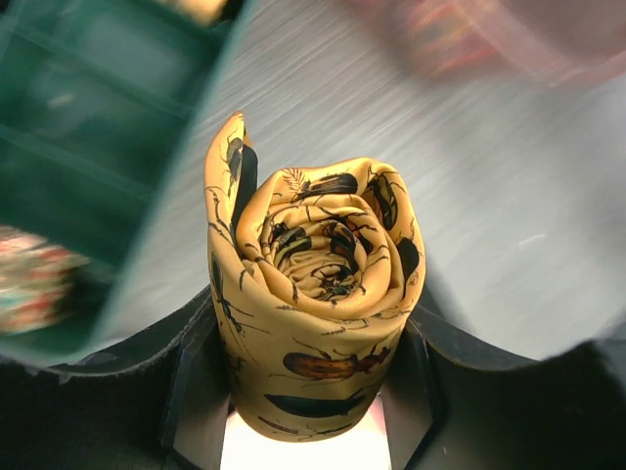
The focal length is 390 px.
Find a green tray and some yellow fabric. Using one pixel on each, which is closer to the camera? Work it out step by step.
Green tray: pixel (105, 78), depth ≈ 29.5 cm
Yellow fabric: pixel (318, 279), depth ≈ 10.8 cm
Depths: 10.8 < 29.5
Closer to the camera: yellow fabric
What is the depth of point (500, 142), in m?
0.414
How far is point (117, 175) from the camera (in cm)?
31.0
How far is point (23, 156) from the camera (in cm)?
28.9
